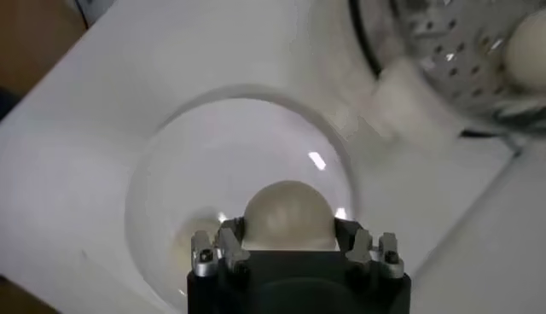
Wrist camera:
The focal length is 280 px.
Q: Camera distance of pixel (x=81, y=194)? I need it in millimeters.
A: About 374 mm.
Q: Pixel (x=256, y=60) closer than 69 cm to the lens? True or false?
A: True.
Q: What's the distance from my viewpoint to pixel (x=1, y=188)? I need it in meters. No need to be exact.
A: About 0.36 m.
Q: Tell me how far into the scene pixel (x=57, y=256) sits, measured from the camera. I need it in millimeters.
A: About 378 mm.
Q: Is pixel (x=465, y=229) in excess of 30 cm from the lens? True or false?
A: True.
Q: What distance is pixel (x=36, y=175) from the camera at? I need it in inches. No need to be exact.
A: About 14 in.
